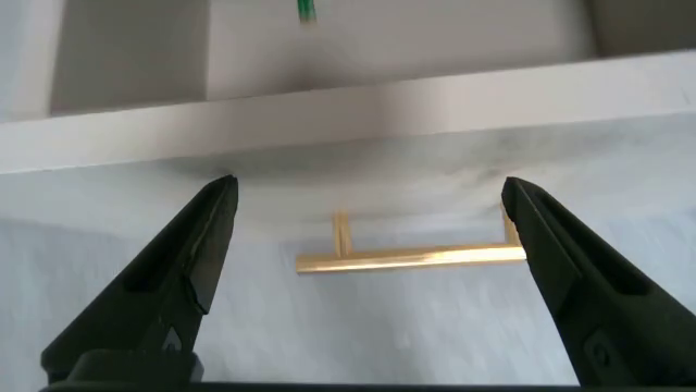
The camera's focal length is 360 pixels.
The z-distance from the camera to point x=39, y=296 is 0.76 m.
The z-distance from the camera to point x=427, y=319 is 0.59 m.
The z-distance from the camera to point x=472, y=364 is 0.58 m.
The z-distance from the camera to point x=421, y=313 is 0.59 m.
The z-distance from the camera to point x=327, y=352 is 0.64 m.
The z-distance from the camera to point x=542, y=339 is 0.57 m.
